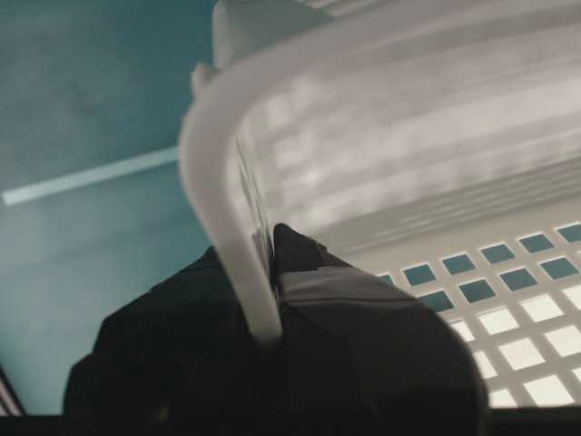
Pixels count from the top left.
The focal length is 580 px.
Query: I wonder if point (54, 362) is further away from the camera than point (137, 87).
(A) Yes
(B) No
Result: (A) Yes
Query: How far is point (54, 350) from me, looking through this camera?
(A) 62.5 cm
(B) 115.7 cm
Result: (A) 62.5 cm
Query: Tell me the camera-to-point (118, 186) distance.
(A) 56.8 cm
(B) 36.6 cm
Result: (A) 56.8 cm
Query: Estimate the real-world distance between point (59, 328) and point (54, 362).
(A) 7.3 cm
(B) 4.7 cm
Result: (B) 4.7 cm
